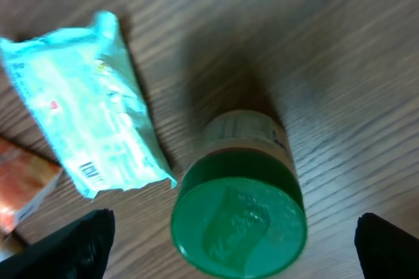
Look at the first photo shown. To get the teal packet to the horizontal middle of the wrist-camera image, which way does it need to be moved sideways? right
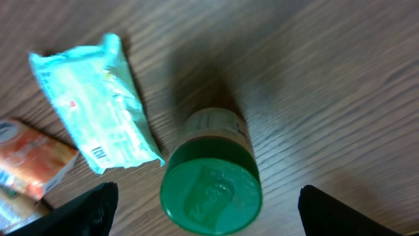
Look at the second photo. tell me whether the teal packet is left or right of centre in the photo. left
